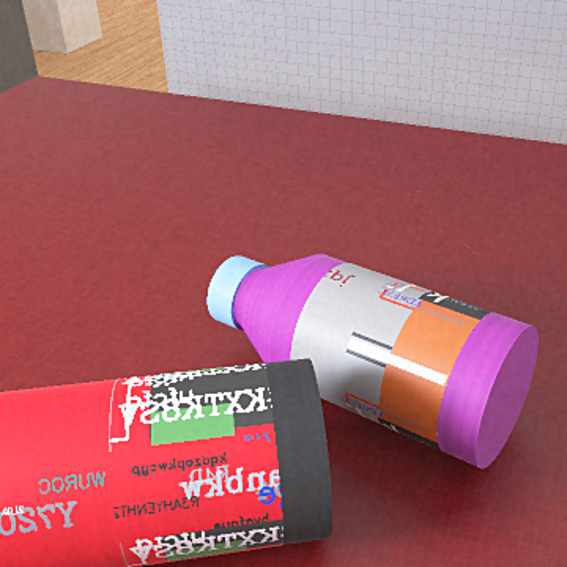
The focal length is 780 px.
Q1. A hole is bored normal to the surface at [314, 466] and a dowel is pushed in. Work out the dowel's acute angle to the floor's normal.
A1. 56°

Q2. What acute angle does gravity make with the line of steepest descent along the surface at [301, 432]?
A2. 55°

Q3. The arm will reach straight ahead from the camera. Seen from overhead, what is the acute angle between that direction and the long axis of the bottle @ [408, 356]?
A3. 52°

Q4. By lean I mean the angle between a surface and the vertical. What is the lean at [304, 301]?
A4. 54°

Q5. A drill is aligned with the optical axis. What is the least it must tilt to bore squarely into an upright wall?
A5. 33°

